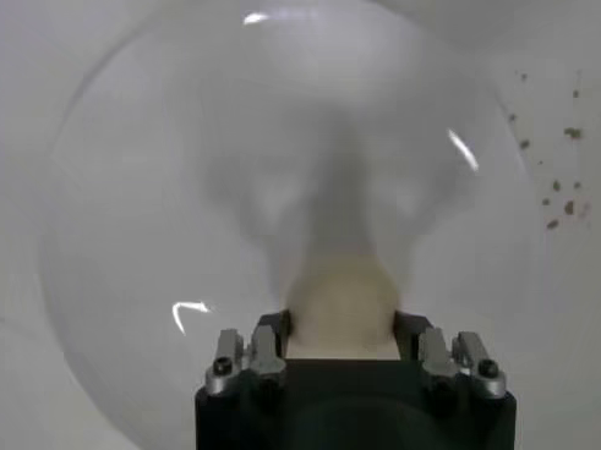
What's the z-distance of the spot at pixel x=282, y=264 from the camera, in centimetres? Use a full sentence. From the lens, the spot at pixel x=282, y=264 is about 26.9 cm away.
Say how far the spot at pixel x=507, y=268 is from the spot at pixel x=550, y=119. Measure in centimetres. Use a full sentence. The distance separating the spot at pixel x=507, y=268 and the spot at pixel x=550, y=119 is roughly 11.3 cm.
Between the spot at pixel x=418, y=267 and the spot at pixel x=282, y=264, how far is it, in centimetres? Use a full sentence. The vector from the spot at pixel x=282, y=264 to the spot at pixel x=418, y=267 has a length of 9.4 cm.
Tell me how far it is between the spot at pixel x=468, y=275 and the spot at pixel x=171, y=379. Measure in centimetres. Use a full sentence. The spot at pixel x=468, y=275 and the spot at pixel x=171, y=379 are 21.2 cm apart.
What's the depth to the spot at pixel x=468, y=275, in centimetres? Use a full sentence. The spot at pixel x=468, y=275 has a depth from the camera of 27.4 cm.
How far off is the spot at pixel x=550, y=119 from whoever took this picture, in centimetres? Use a full sentence. The range from the camera to the spot at pixel x=550, y=119 is 27.9 cm.
distance camera the spot at pixel x=507, y=268
Measure in centimetres. Use a full sentence. In camera coordinates, the spot at pixel x=507, y=268 has a depth of 26.9 cm.
How far back from the lens is the spot at pixel x=147, y=306, in centimetres? Use a full sentence. From where the picture was taken, the spot at pixel x=147, y=306 is about 26.4 cm away.
